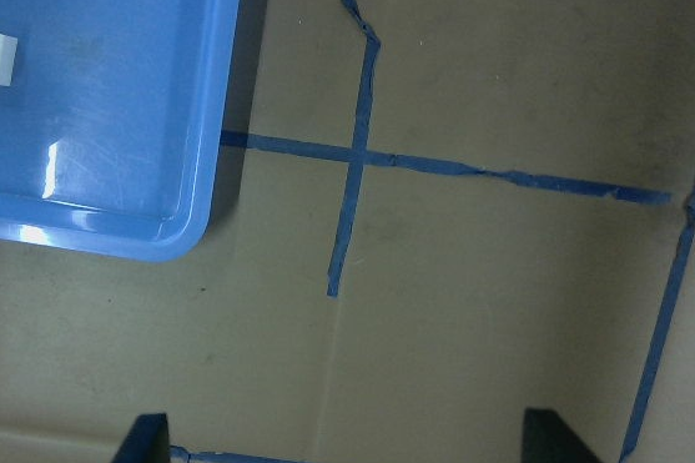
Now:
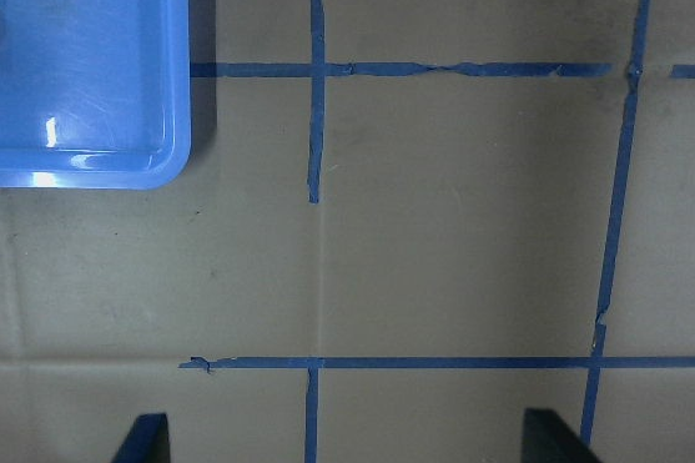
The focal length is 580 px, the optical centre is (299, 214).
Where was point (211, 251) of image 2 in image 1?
[211, 334]
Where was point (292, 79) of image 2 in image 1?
[328, 162]
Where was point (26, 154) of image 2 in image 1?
[23, 202]
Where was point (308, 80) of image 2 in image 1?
[345, 165]
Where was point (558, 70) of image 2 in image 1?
[614, 192]
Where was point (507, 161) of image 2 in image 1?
[547, 281]
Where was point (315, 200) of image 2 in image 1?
[333, 293]
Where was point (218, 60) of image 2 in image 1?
[251, 131]
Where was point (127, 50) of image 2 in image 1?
[154, 107]
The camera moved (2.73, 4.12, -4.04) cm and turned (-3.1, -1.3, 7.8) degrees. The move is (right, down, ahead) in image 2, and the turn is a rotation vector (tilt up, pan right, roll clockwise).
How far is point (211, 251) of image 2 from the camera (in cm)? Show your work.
Same point in image 1: (211, 334)
Lens distortion: small
With the camera's turn undone = (211, 334) rotated by (3.1, 1.3, -7.8) degrees = (240, 311)
Shift in y = 311 - 251 = 60 px
Pixels from centre = 311 - 214 = 97 px
Depth = (focal length * move down - pixels from centre * move ahead) / shift = (580 * 4.12 - 97 * (-4.04)) / 60 = (2389.6 - (-391.88)) / 60 = 2781.48 / 60 = 46.4 cm
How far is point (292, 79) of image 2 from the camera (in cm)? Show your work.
Same point in image 1: (328, 162)
Lens distortion: small
With the camera's turn undone = (328, 162) rotated by (3.1, 1.3, -7.8) degrees = (332, 126)
Shift in y = 126 - 79 = 47 px
Pixels from centre = 126 - 214 = -88 px
Depth = (focal length * move down - pixels from centre * move ahead) / shift = (580 * 4.12 - (-88) * (-4.04)) / 47 = (2389.6 - 355.52) / 47 = 2034.08 / 47 = 43.3 cm
